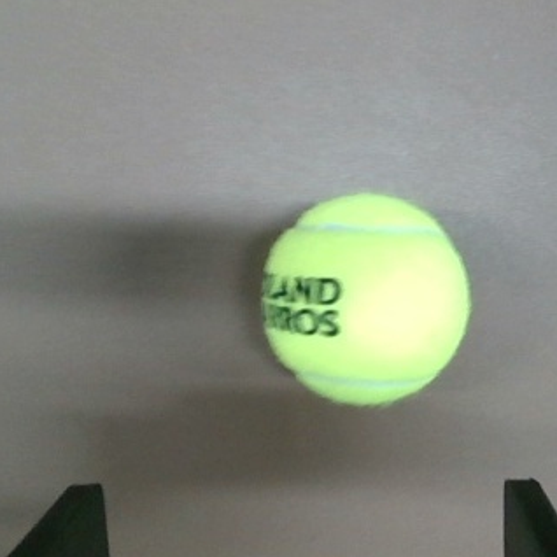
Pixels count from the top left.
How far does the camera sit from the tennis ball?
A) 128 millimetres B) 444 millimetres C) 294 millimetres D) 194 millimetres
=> D)
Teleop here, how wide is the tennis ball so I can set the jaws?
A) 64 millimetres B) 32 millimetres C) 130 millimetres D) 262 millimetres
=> A)
